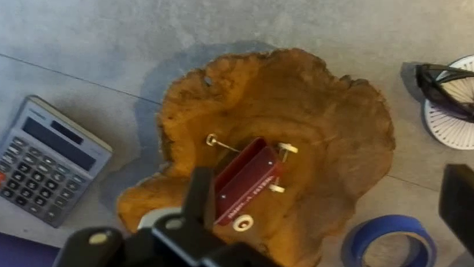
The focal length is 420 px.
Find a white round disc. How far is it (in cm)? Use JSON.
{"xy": [470, 136], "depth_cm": 46.2}
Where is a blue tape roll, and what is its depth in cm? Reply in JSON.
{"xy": [392, 223], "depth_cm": 50.1}
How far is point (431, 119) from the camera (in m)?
0.454
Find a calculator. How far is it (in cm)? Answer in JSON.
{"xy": [46, 160], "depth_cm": 45.9}
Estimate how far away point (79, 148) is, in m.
0.449
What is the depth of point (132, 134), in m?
0.466
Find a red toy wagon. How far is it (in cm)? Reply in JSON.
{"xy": [245, 184], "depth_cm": 43.3}
